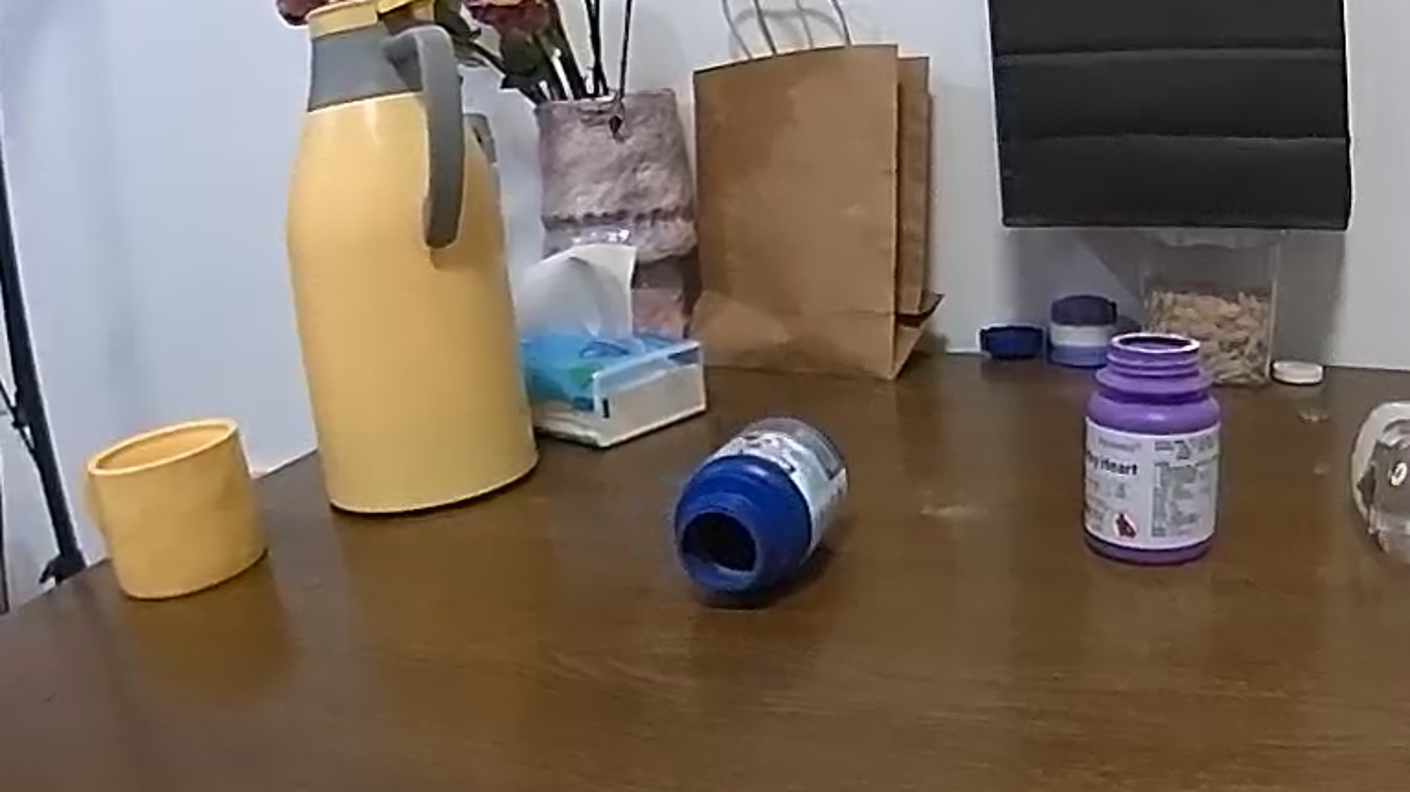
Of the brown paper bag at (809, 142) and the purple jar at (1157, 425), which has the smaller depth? The purple jar
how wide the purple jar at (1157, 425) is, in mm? 62 mm
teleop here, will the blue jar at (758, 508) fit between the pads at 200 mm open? Yes
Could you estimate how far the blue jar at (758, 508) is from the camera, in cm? 48 cm
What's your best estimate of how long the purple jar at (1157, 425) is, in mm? 104 mm
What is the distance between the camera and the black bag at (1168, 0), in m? 0.68 m
